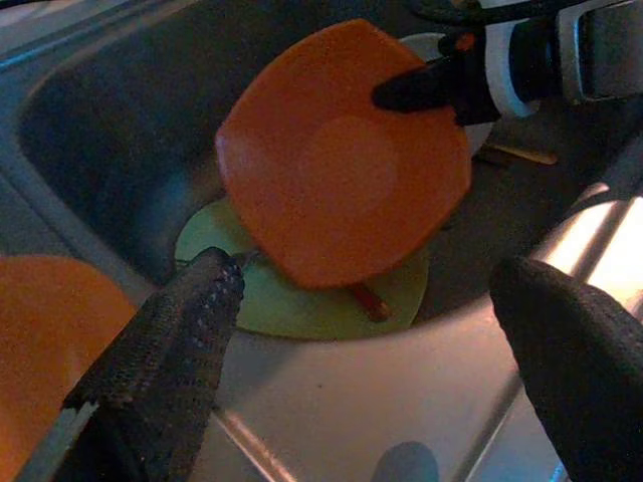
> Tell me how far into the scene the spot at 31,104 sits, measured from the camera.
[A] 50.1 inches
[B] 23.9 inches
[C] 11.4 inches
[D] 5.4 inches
C
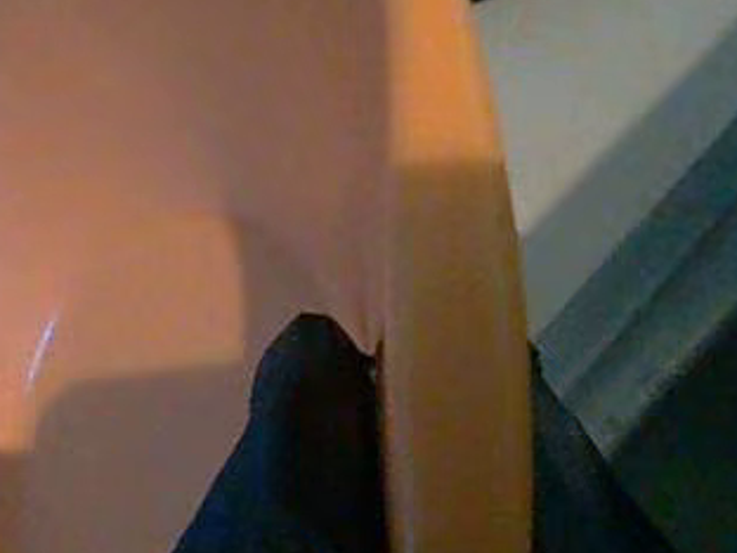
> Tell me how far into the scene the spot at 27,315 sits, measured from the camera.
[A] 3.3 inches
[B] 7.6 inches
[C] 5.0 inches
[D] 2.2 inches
B
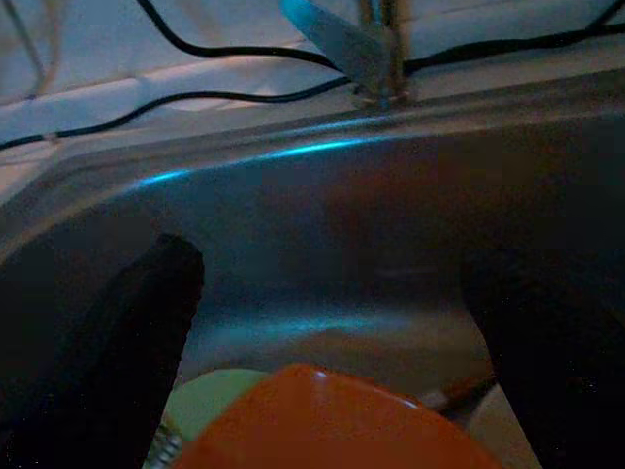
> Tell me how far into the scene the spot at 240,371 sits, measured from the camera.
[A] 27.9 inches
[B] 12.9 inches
B
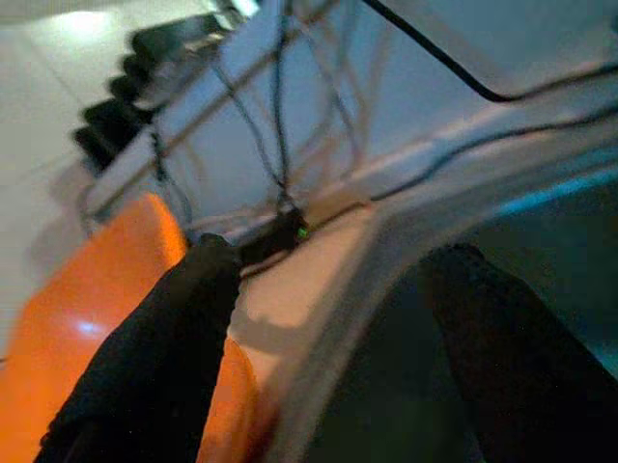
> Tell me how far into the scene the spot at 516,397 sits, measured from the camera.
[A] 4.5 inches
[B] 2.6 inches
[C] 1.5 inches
B
